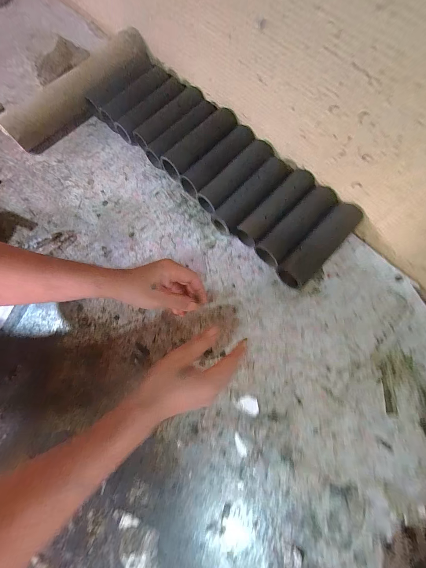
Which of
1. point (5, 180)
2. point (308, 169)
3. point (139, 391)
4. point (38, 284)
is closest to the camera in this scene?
point (139, 391)

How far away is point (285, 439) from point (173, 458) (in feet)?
0.58

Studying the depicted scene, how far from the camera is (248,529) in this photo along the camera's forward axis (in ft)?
1.13

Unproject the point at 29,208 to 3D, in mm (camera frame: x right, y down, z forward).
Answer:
(-396, -162, 516)

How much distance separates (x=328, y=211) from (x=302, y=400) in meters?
0.34

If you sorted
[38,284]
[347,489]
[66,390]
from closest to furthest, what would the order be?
[38,284] < [347,489] < [66,390]

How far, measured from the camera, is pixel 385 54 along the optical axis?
276mm

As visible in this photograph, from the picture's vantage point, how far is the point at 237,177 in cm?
46.5

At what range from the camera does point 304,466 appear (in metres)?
0.36

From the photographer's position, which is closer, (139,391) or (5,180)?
(139,391)

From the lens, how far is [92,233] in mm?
493

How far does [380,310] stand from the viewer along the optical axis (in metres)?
0.43

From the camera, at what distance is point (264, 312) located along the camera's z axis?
43.7 cm

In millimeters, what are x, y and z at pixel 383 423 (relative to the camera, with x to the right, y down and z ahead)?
(265, 217, 373)

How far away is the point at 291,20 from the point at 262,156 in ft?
0.61

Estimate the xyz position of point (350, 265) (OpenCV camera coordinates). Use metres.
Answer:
(0.265, -0.036, 0.460)

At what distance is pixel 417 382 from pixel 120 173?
2.278 ft

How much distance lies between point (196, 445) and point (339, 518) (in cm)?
22.3

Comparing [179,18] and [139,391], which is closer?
[139,391]

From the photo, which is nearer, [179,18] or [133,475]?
[133,475]

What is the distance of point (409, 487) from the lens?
1.136ft

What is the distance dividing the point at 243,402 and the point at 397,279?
36.0cm

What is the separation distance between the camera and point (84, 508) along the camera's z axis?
35.4 cm
